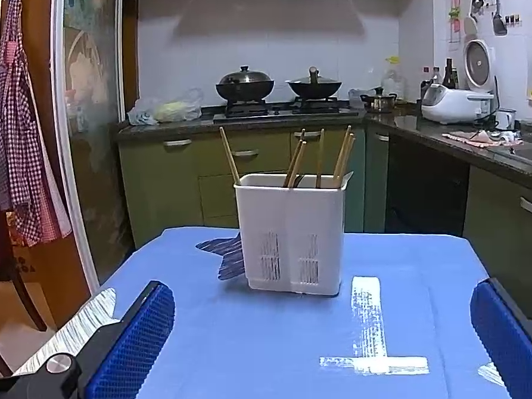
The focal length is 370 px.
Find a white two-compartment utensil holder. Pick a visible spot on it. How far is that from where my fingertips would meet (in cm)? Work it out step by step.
Where the fingertips would meet: pixel (320, 286), depth ≈ 12.9 cm
White two-compartment utensil holder: pixel (292, 231), depth ≈ 48.2 cm
Ahead = object depth - fingertip depth = 48.2 - 12.9 = 35.3 cm
Right of the fingertips ≈ -3.4 cm
Down from the fingertips ≈ 2.5 cm
Straight-line distance = sqrt(ahead^2 + right^2 + down^2) = sqrt(35.3^2 + (-3.4)^2 + 2.5^2) = 35.6 cm
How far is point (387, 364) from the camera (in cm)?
36.9
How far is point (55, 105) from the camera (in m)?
1.005
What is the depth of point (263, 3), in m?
2.135
